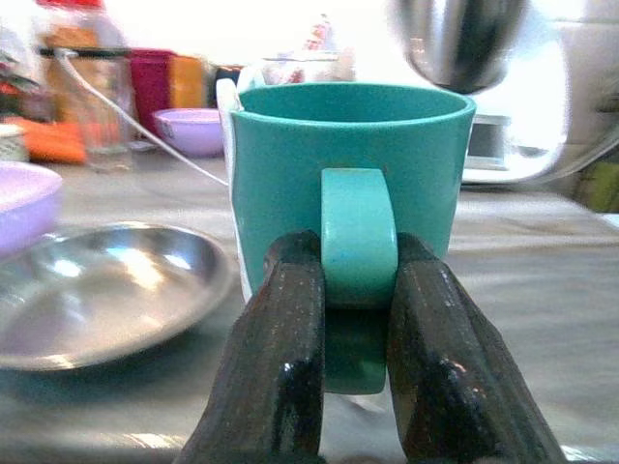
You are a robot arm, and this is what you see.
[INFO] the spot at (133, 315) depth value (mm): 257
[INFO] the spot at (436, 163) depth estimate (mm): 107
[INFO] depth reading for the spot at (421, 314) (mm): 64
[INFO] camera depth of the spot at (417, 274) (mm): 72
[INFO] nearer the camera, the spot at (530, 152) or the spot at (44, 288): spot at (44, 288)
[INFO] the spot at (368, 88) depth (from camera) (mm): 164
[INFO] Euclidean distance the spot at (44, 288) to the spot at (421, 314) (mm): 291
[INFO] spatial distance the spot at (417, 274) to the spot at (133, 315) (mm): 235
